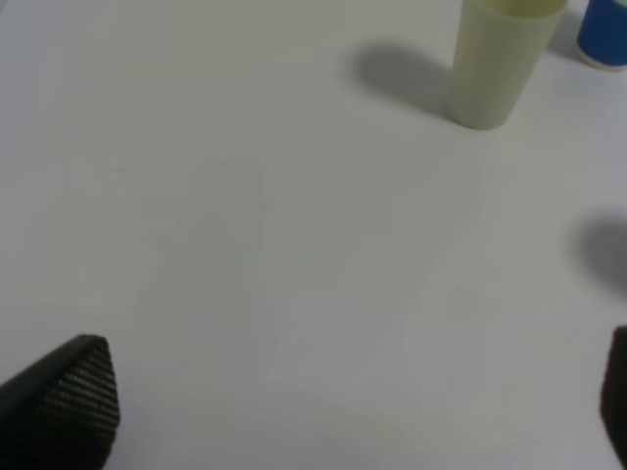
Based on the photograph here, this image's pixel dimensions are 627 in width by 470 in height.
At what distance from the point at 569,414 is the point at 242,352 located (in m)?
0.183

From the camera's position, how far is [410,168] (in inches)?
16.49

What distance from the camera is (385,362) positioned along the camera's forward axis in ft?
1.120

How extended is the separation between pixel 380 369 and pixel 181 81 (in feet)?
0.920

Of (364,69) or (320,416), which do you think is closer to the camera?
(320,416)

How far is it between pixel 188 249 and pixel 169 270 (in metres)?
0.019

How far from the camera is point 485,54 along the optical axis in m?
0.375

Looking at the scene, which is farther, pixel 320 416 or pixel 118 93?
pixel 118 93

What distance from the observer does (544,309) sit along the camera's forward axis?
357 mm

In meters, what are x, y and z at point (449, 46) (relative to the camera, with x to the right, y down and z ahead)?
(0.105, -0.156, 0.484)

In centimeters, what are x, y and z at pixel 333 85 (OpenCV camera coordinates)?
(1.1, -12.0, 46.5)

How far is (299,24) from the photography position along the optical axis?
1.664ft

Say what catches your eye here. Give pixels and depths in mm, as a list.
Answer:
- light green cup (503, 59): 372 mm

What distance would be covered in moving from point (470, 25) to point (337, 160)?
0.123 m

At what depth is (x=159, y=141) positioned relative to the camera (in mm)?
441

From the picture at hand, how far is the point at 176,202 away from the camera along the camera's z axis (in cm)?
41.0

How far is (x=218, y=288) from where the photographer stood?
372 mm
